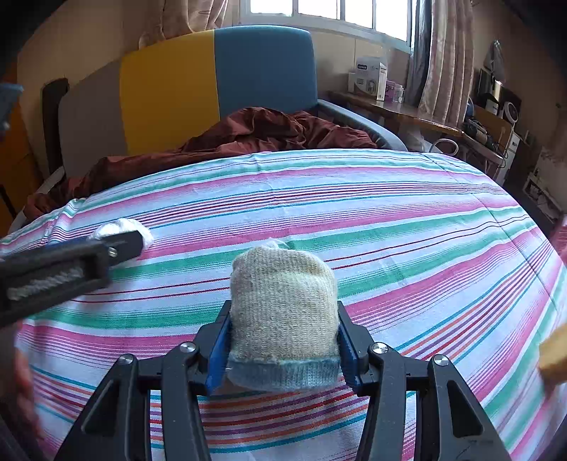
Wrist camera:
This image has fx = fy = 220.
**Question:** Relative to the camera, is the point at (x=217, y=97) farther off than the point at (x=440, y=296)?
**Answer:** yes

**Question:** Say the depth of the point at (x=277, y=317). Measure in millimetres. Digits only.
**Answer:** 87

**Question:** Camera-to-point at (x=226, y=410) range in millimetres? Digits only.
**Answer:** 86

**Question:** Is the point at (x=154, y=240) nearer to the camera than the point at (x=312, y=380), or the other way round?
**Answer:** point at (x=312, y=380)

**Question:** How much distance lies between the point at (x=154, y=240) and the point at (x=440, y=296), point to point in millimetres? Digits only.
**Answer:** 243

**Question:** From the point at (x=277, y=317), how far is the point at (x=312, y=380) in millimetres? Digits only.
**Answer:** 30

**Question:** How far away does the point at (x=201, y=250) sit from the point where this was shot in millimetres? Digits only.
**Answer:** 164

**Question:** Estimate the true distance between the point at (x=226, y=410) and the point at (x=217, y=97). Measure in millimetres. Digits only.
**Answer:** 818

